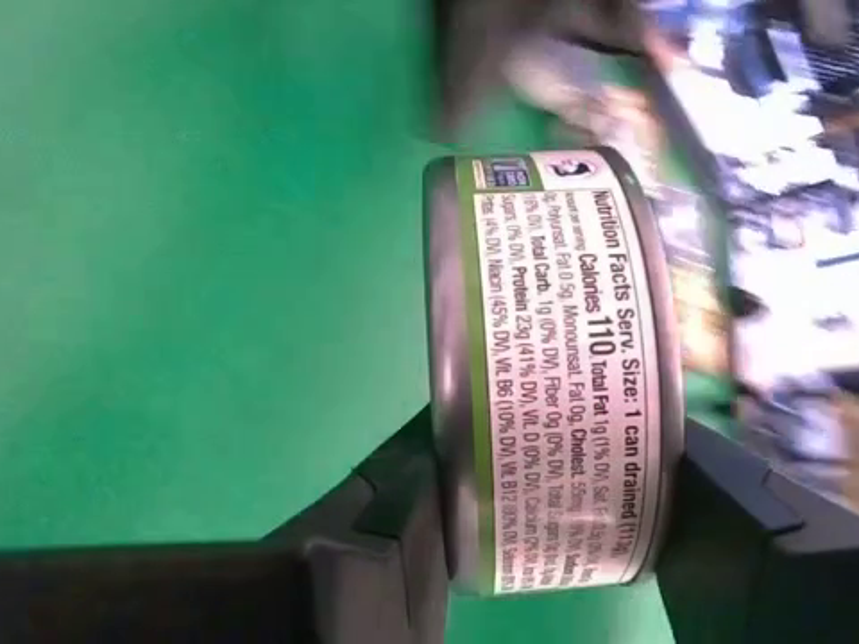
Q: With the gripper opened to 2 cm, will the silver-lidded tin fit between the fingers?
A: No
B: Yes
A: A
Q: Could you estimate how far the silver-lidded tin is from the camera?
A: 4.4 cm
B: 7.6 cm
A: B
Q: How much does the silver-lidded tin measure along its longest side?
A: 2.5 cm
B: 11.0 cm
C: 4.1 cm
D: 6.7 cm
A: D
